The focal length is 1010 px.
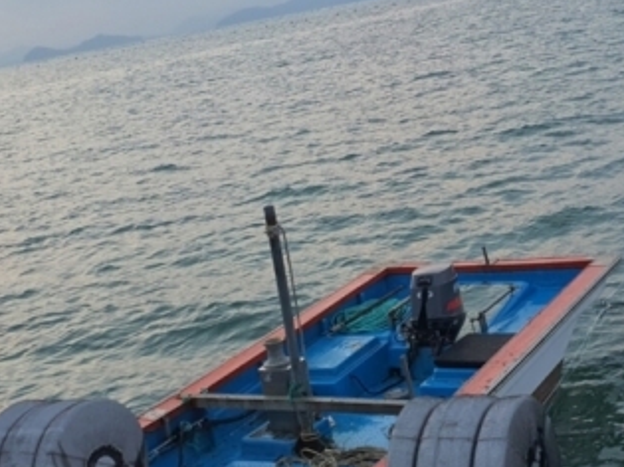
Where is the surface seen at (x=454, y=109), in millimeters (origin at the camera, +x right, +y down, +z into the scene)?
(4764, -4116, 33882)

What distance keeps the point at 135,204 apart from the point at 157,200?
0.56m

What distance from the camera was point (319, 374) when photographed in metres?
9.03

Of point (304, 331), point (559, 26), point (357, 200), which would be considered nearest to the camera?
point (304, 331)

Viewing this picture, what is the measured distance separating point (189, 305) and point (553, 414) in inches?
313

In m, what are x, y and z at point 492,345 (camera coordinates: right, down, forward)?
(1.58, 0.98, 8.78)

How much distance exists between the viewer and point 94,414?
4.47 metres

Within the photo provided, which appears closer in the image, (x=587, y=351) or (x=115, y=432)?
(x=115, y=432)

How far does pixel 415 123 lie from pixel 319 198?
9843 millimetres

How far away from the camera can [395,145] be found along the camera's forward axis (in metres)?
28.6

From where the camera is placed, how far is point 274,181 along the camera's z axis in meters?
26.5

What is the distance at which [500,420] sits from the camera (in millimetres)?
3359

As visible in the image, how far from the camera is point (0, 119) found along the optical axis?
243 feet

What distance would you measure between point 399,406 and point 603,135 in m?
19.3

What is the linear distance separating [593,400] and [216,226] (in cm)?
1304

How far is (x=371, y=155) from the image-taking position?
2762 centimetres

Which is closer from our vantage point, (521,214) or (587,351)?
(587,351)

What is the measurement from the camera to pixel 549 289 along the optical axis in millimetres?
10594

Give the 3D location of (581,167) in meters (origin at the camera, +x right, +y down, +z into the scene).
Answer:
(5.80, -1.43, 21.69)

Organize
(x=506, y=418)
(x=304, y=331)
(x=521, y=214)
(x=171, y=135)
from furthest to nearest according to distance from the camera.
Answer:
1. (x=171, y=135)
2. (x=521, y=214)
3. (x=304, y=331)
4. (x=506, y=418)

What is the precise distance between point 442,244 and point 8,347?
730 centimetres

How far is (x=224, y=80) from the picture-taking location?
241 feet

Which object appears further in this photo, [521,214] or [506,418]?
[521,214]
